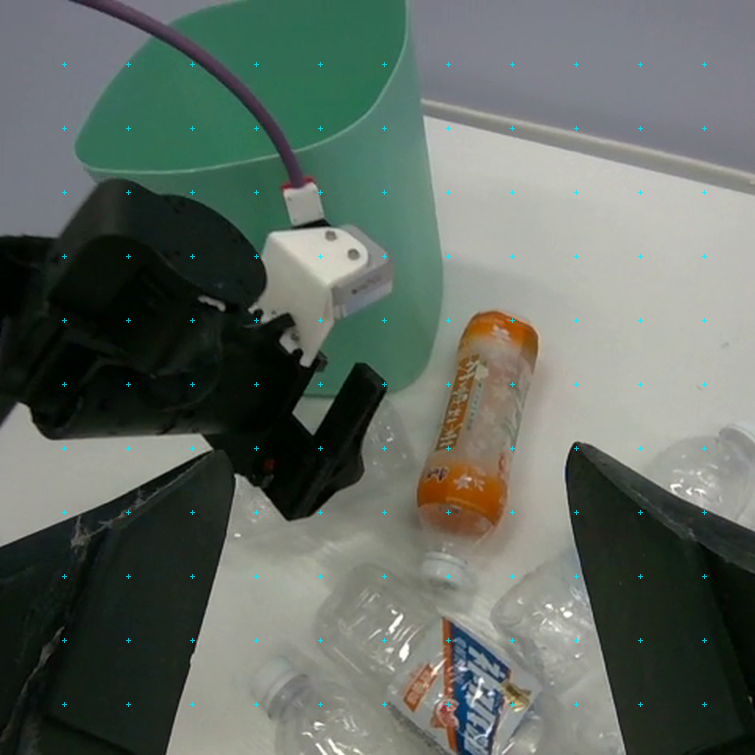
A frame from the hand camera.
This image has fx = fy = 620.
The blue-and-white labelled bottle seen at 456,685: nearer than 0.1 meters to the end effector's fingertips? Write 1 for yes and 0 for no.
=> 0
